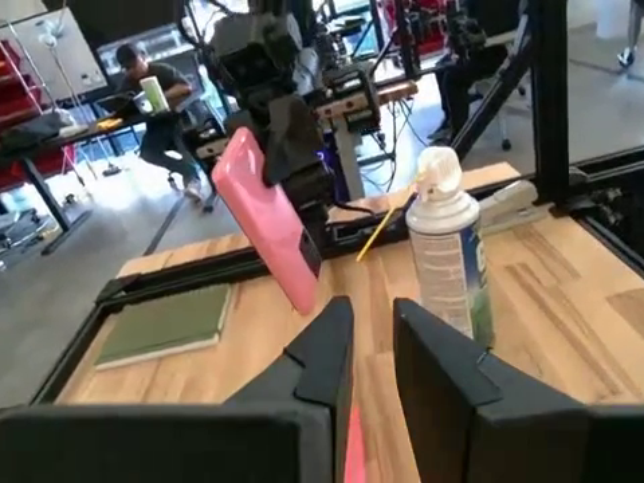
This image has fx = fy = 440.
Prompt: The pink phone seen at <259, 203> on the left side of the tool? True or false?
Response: true

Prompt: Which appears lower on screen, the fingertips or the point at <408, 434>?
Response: the point at <408, 434>

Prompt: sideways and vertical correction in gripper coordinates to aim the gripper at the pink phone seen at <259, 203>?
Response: left: 6.6 cm, down: 2.3 cm

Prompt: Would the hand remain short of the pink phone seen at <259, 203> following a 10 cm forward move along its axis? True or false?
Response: true

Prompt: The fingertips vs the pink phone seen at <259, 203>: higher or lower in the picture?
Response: lower

